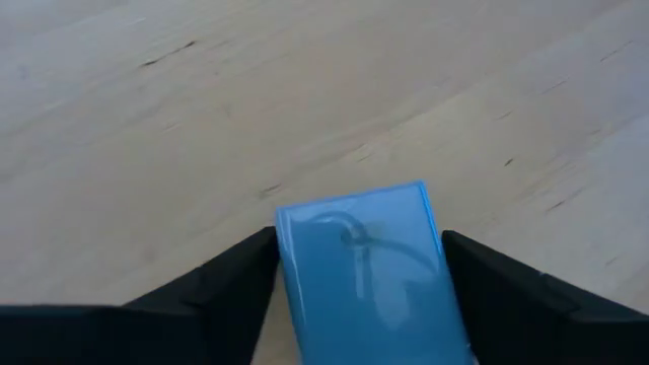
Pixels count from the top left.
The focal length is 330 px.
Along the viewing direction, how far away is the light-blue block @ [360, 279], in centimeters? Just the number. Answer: 8.9
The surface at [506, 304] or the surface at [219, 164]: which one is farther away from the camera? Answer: surface at [219, 164]
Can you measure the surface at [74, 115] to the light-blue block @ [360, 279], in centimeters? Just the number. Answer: 10.9
